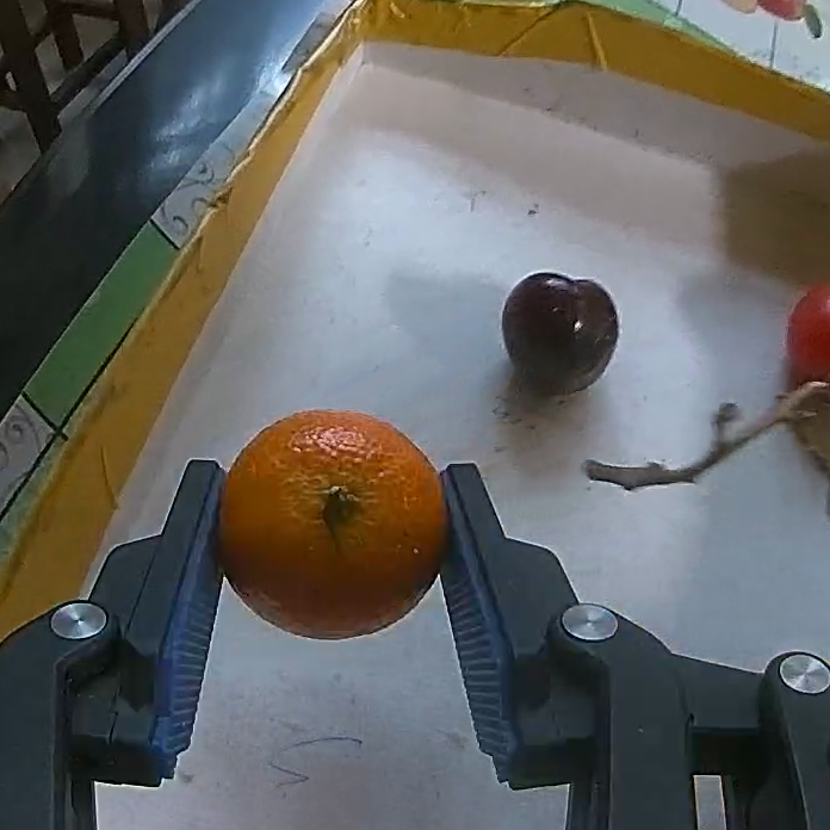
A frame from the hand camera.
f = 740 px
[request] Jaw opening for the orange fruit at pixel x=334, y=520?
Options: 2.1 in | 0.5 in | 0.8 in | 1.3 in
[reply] 1.3 in
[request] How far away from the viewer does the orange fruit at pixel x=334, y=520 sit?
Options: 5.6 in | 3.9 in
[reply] 3.9 in
